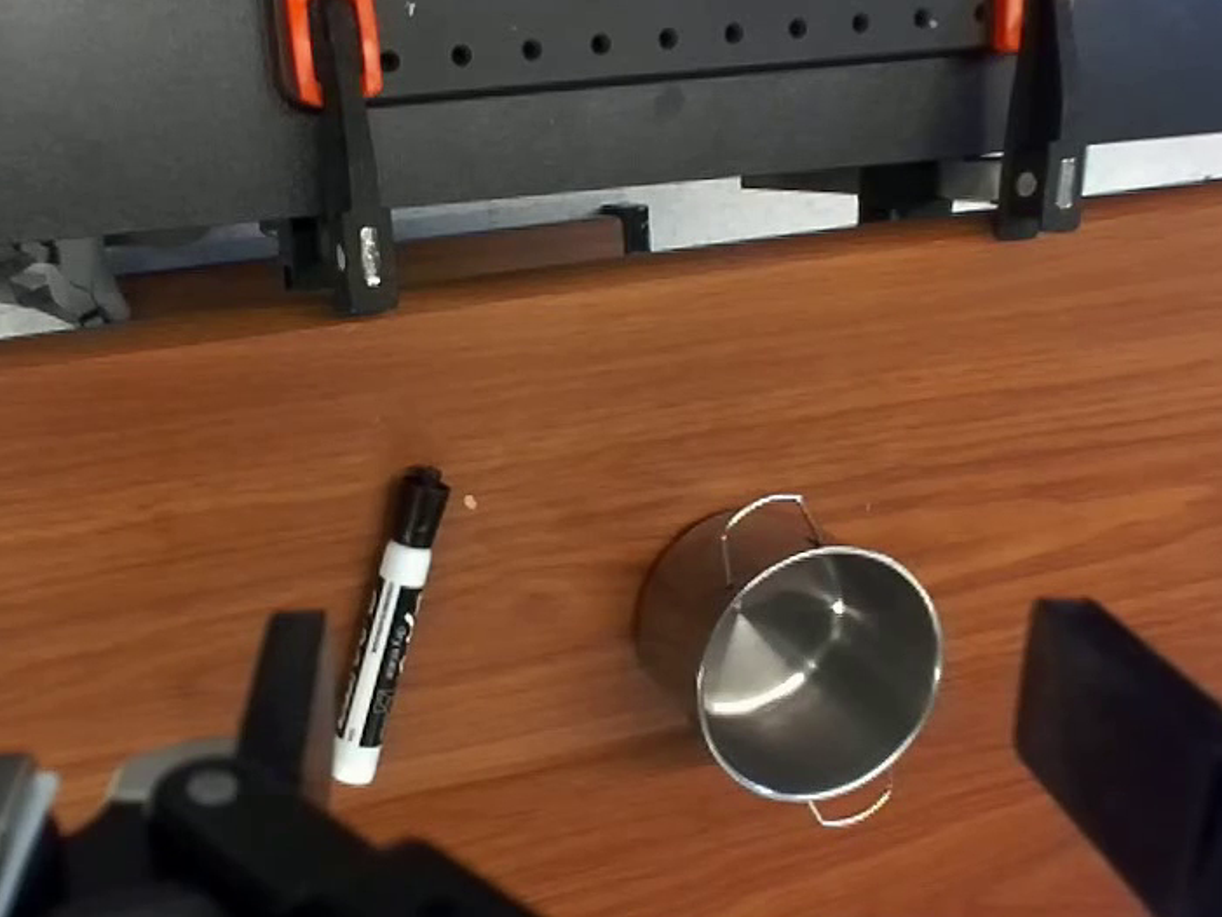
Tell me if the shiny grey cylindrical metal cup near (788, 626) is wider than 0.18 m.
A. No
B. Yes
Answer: A.
